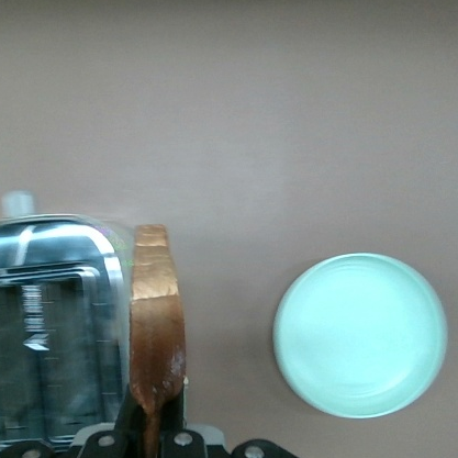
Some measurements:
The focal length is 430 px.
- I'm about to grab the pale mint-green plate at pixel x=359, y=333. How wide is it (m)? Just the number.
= 0.207
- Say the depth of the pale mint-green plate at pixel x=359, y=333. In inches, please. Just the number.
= 20.6
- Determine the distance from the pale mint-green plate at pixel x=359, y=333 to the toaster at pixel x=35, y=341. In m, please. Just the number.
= 0.380
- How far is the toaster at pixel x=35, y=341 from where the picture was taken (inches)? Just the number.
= 14.3
